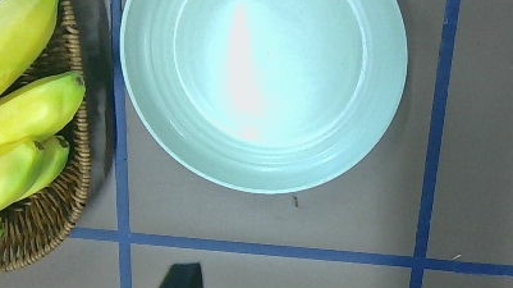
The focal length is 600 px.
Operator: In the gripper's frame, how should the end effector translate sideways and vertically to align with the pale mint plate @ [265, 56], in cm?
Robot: left by 7cm, up by 3cm
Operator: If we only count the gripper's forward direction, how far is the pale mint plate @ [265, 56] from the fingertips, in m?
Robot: about 0.28m
